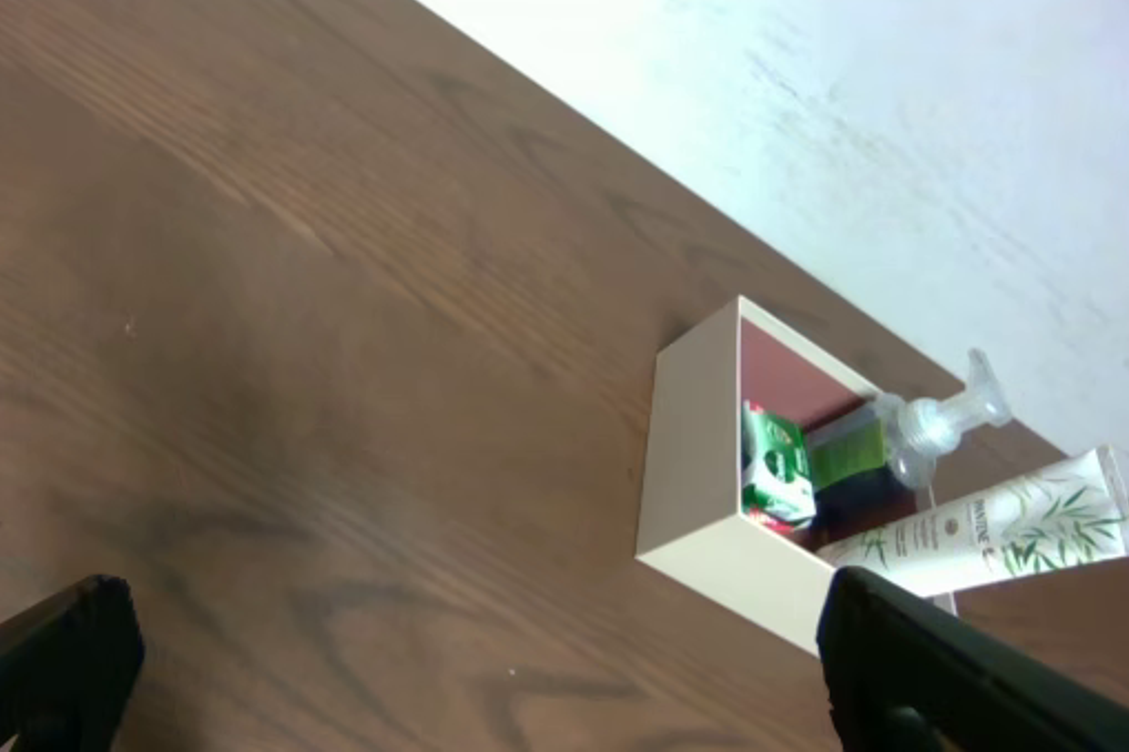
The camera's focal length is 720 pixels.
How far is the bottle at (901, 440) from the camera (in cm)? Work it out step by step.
Real size ≈ 7.2 cm
Endpoints: (880, 395), (924, 487)
Size in pixels = √((924 − 880)² + (487 − 395)²) = 102 px
Depth = focal length × real size / size in pixels = 720 × 7.2 / 102 = 50.8 cm
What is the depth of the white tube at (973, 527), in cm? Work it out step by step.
Real size ≈ 5.2 cm
Endpoints: (962, 496), (993, 582)
Size in pixels = √((993 − 962)² + (582 − 496)²) = 91 px
Depth = focal length × real size / size in pixels = 720 × 5.2 / 91 = 41.1 cm
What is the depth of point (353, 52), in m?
0.599
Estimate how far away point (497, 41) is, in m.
0.695
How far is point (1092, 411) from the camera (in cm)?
83.7
